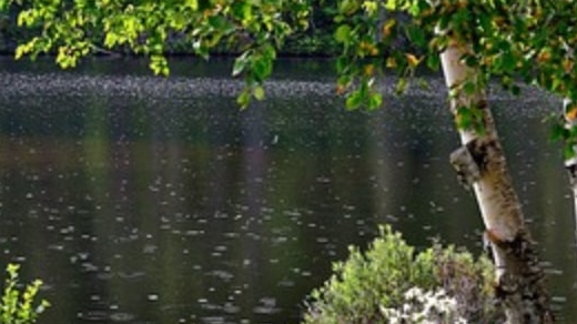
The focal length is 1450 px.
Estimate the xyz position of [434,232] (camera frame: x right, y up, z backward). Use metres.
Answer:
(3.39, -1.64, -33.65)

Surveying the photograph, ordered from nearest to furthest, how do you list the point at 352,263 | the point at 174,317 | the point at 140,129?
1. the point at 352,263
2. the point at 174,317
3. the point at 140,129

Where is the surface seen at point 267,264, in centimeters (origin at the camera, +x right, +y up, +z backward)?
(-42, -216, -3076)

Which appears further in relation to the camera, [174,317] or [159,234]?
[159,234]

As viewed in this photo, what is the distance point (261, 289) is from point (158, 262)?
3405mm

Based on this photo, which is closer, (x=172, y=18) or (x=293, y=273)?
(x=172, y=18)

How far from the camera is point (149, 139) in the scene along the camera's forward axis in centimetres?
5414

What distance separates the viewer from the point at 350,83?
20.2 feet

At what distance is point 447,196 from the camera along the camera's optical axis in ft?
129

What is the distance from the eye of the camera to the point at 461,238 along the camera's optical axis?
32863 mm

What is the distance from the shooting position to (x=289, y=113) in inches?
2541

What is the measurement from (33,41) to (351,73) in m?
5.02

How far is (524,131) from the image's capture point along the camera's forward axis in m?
56.5

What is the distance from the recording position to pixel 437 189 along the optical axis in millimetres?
40745

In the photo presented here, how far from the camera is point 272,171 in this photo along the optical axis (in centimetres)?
4521

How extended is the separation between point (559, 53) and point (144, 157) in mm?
42977

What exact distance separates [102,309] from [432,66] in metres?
20.8

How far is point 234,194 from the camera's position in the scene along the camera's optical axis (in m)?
40.4

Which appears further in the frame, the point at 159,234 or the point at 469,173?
the point at 159,234

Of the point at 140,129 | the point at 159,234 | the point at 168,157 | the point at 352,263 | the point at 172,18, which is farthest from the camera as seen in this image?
the point at 140,129

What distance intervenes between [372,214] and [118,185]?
8697 millimetres

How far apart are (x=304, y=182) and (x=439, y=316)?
24.9 metres

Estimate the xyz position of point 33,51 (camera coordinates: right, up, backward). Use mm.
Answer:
(-1822, 795, -10588)
